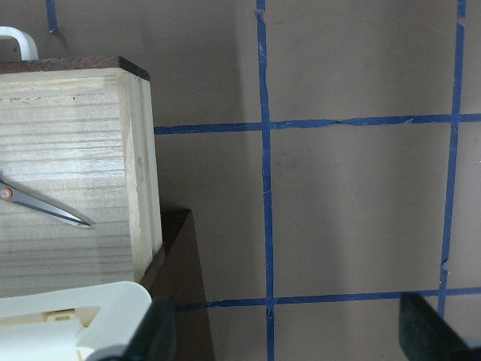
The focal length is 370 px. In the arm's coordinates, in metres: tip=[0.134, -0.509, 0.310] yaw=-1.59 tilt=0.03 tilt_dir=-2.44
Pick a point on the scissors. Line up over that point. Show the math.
Scissors: pixel (9, 194)
Where the gripper would land: (260, 181)
Error right in the picture ≈ -0.237 m
Error up in the picture ≈ 0.016 m, ignoring height (the point only appears below the landing spot because of the viewpoint)
Picture right, in the arm's axes = (cos(yaw), sin(yaw)) = (cos(-1.59), sin(-1.59)) = (-0.019, -1.000)
Picture up, in the arm's axes = (-sin(yaw), cos(yaw)) = (1.000, -0.019)
Move = error right × picture right + error up × picture up = -0.237 × (-0.019, -1.000) + 0.016 × (1.000, -0.019) = (0.021, 0.237) m
Goal = tip + move = (0.134, -0.509) + (0.021, 0.237) = (0.155, -0.272) m
Length of the move = √(0.021² + 0.237²) = 0.238 m
Already lined up (within 0.02 m)? 0.238 ≥ 0.02, so no
